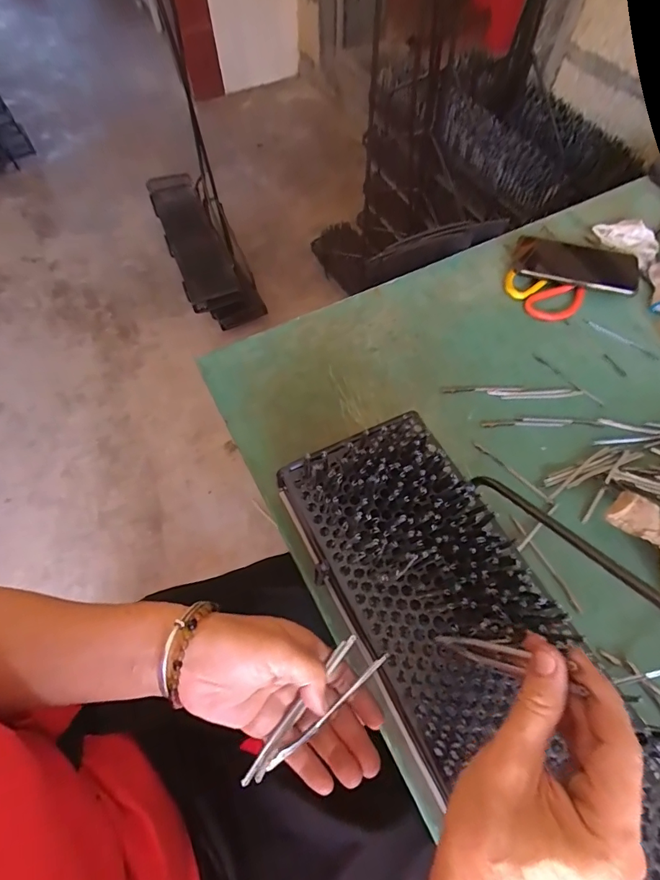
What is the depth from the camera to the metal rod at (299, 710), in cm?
28.5
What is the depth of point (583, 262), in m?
0.595
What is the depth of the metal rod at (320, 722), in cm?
28.7
